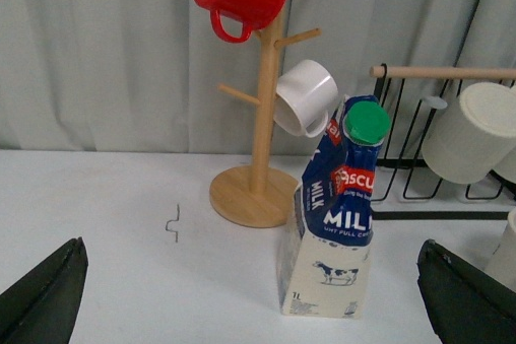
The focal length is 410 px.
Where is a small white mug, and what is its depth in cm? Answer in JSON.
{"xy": [489, 120], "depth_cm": 41.7}
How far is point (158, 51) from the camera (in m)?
0.53
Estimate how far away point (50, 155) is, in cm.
63.3
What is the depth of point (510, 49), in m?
0.52
